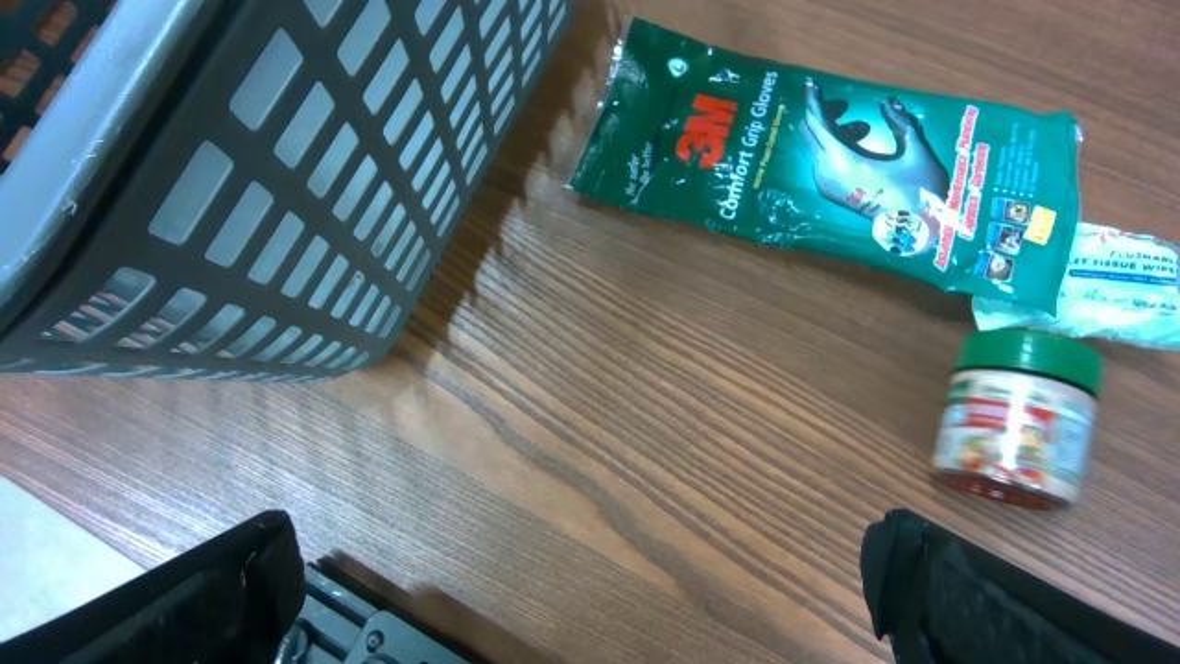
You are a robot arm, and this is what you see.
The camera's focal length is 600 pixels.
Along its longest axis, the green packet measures 29.4 centimeters.
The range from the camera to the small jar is 30.6 centimeters.
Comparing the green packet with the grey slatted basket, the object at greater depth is the green packet.
